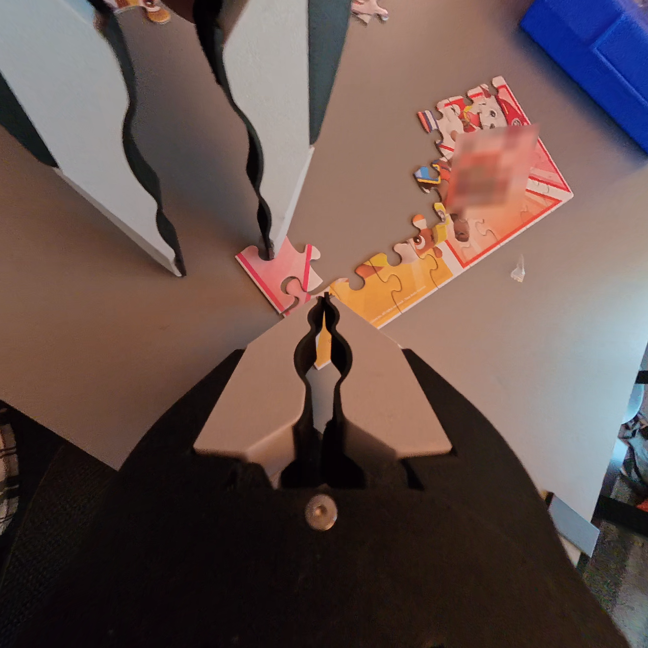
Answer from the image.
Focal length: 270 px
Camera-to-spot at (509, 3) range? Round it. Approximately 24 cm
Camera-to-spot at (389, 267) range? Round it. Approximately 18 cm
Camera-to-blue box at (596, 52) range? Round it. Approximately 22 cm
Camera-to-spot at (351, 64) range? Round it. Approximately 19 cm
